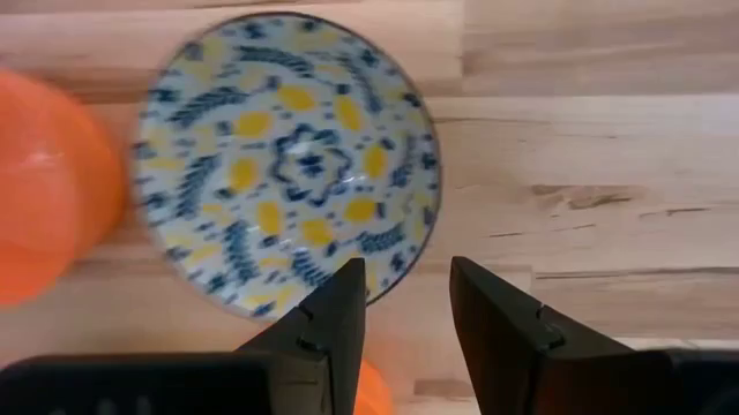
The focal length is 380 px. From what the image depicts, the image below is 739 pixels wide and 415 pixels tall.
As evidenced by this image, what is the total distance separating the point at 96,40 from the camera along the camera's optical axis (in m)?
0.19

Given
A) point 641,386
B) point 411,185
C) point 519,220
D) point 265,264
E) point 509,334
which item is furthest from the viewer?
point 519,220

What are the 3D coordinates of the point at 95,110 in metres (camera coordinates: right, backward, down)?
(-0.151, -0.196, -0.052)

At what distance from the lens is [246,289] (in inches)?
6.48

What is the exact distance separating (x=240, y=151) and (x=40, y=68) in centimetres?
12.0

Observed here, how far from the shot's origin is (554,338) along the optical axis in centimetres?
6.1

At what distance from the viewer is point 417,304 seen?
21.3 cm

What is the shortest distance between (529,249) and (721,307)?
0.11 metres

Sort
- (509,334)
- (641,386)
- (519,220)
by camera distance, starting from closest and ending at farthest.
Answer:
(641,386)
(509,334)
(519,220)

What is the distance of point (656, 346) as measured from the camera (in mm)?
210

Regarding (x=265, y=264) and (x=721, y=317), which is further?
(x=721, y=317)

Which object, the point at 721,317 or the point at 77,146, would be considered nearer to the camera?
the point at 77,146

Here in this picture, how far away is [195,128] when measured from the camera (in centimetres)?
16.1

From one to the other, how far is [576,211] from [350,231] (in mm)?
118

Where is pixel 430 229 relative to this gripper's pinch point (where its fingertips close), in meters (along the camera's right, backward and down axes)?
(0.009, -0.031, -0.010)

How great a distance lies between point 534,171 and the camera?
0.19 meters

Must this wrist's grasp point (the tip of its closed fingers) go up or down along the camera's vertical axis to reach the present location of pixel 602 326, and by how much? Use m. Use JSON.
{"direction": "down", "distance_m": 0.049}

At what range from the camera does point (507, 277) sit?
0.673 feet

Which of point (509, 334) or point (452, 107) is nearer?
point (509, 334)

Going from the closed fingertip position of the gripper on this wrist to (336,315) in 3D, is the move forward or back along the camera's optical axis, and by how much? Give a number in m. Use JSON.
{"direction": "back", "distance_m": 0.040}

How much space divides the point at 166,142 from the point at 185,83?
2.6cm

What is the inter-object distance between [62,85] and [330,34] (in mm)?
163

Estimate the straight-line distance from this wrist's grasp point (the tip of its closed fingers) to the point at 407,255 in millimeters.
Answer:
39

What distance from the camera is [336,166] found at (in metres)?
0.18

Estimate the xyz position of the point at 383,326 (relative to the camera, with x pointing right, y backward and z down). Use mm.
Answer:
(3, -218, 69)

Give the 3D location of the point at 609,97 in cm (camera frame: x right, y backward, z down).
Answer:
(11.1, -17.9, -5.4)

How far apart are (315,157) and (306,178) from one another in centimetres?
1.1
